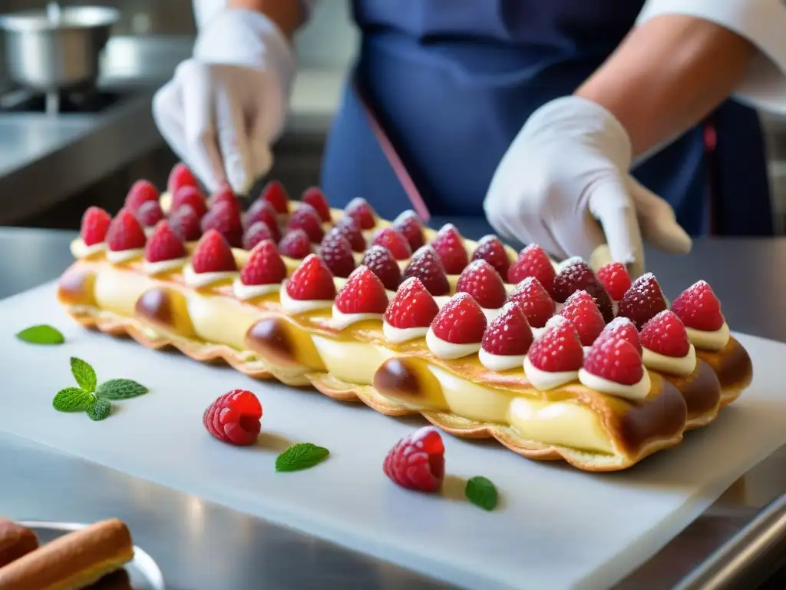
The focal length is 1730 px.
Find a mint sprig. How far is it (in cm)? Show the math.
Pixel: (94, 392)
Edge pixels: (57, 393), (147, 390)
Size in the image = √((147 − 57)² + (393 − 390)²) = 90 px
Actual size ≈ 4.8 cm
Distance from the camera = focal length × actual size ÷ size in the image = 1730 × 4.8 ÷ 90 = 92.3 cm
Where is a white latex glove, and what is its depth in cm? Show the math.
Pixel: (578, 189)
Edge pixels: (510, 144), (686, 252)
Size in the image = √((686 − 510)² + (252 − 144)²) = 206 px
Actual size ≈ 12.1 cm
Distance from the camera = focal length × actual size ÷ size in the image = 1730 × 12.1 ÷ 206 = 101.6 cm
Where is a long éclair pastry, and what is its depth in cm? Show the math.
Pixel: (412, 345)
Edge pixels: (72, 246), (738, 392)
Size in the image = √((738 − 72)² + (392 − 246)²) = 682 px
Actual size ≈ 36.0 cm
Distance from the camera = focal length × actual size ÷ size in the image = 1730 × 36.0 ÷ 682 = 91.3 cm
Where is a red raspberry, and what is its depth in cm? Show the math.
Pixel: (417, 461)
Edge pixels: (400, 485), (437, 432)
Size in the image = √((437 − 400)² + (485 − 432)²) = 65 px
Actual size ≈ 3.1 cm
Distance from the camera = focal length × actual size ÷ size in the image = 1730 × 3.1 ÷ 65 = 82.5 cm
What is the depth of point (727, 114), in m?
1.232
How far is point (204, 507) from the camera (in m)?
0.804
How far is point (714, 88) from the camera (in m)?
1.091
